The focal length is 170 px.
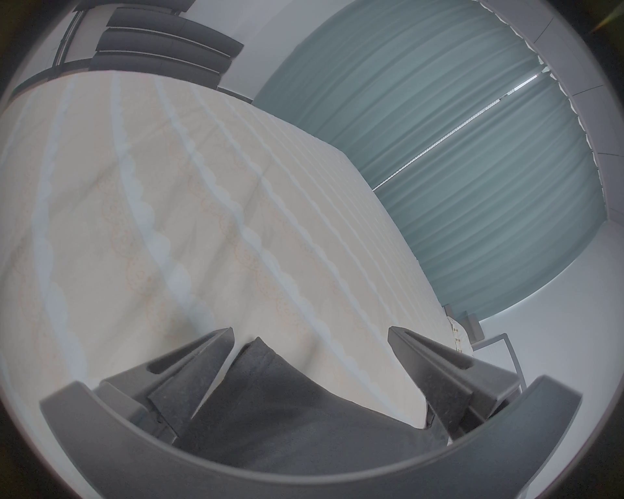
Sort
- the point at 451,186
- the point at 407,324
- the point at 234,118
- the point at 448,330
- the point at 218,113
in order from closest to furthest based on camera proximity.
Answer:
the point at 218,113, the point at 234,118, the point at 407,324, the point at 448,330, the point at 451,186

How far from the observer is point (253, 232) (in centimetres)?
15.9

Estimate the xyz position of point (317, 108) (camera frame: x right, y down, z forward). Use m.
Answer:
(0.055, -1.316, 1.283)

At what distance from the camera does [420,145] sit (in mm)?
1041

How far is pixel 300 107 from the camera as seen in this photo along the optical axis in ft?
4.437

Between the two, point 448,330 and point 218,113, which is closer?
point 218,113

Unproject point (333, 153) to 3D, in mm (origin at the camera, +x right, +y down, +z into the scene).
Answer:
(110, -462, 743)

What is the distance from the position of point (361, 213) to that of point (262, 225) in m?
0.384

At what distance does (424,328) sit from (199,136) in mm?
682

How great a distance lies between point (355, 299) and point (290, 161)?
28.1 centimetres

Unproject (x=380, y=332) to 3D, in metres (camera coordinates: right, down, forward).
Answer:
(0.108, 0.130, 0.236)

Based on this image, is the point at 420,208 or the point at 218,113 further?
the point at 420,208

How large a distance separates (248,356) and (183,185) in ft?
0.493

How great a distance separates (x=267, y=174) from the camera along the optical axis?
230mm

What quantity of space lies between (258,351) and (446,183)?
1.566 m

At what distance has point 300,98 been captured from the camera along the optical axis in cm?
131.6

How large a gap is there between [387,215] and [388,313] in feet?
2.599

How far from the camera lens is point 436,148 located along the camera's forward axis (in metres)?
0.996

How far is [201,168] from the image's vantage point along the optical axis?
0.487ft

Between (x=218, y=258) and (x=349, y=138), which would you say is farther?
(x=349, y=138)

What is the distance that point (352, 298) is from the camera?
22.6cm

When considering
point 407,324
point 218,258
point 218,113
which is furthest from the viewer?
point 407,324

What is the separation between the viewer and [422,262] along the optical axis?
52.47 inches
